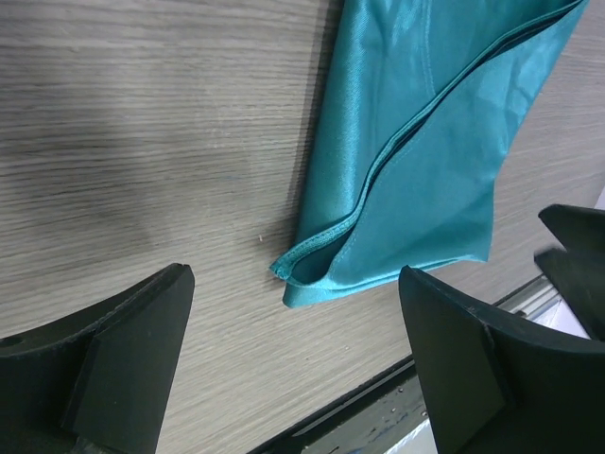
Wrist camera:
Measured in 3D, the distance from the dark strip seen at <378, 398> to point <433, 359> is 296 mm.
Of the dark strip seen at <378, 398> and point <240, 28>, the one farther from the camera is the dark strip seen at <378, 398>.
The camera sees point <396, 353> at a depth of 355 mm.
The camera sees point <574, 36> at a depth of 316 mm.
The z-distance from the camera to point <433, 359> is 112 mm.
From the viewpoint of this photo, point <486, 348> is 81 mm away.
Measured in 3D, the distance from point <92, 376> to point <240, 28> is 131 mm.
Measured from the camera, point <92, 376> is 77 mm away.
